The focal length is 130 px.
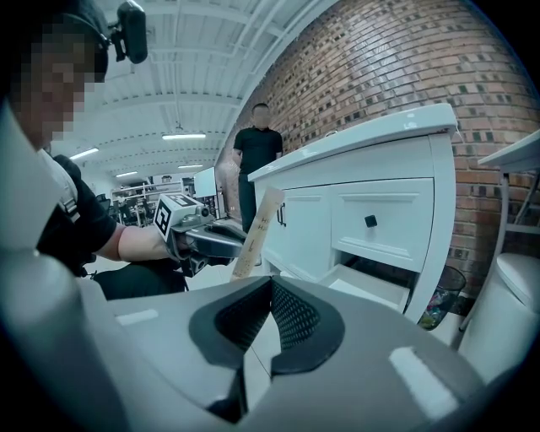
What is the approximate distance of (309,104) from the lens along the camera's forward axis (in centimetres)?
91.9

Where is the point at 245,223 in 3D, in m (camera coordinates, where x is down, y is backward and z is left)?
(0.085, -1.227, 0.256)

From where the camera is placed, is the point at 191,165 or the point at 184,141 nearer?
the point at 184,141

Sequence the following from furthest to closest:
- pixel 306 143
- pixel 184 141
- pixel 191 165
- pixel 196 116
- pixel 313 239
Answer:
pixel 191 165 → pixel 184 141 → pixel 196 116 → pixel 306 143 → pixel 313 239

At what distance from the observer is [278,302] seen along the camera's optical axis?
9.3cm

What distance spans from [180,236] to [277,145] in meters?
1.289

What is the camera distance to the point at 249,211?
1185 millimetres

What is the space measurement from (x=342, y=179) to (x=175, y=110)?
395.4cm

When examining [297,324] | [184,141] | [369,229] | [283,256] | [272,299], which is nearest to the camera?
[297,324]

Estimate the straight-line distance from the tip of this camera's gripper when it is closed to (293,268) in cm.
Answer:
62.0

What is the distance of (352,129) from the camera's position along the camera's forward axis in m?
0.267

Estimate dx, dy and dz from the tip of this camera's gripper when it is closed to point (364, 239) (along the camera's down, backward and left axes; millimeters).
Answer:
(21, -220, -282)

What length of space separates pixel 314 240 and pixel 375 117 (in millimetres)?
821

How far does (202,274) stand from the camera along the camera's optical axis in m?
1.121

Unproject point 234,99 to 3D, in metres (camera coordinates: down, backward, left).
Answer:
(-2.707, -2.351, 0.858)

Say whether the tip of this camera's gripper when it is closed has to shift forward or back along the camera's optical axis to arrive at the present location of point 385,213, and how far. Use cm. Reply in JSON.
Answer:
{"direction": "forward", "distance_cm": 16.1}

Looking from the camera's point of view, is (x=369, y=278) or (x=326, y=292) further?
(x=369, y=278)

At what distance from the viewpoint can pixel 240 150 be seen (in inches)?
46.62

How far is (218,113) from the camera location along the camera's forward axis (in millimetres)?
2644

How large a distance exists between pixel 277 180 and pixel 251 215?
1.952 ft

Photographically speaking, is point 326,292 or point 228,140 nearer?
point 326,292

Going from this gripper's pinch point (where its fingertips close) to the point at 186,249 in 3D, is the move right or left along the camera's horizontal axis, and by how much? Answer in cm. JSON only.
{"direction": "left", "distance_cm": 14.7}

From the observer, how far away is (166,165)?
13.271 ft

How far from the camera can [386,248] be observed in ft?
0.887

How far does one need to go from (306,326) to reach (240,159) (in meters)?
1.345

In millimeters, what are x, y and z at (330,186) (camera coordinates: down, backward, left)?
(-96, -402, -199)

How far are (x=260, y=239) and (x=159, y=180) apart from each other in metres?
5.886
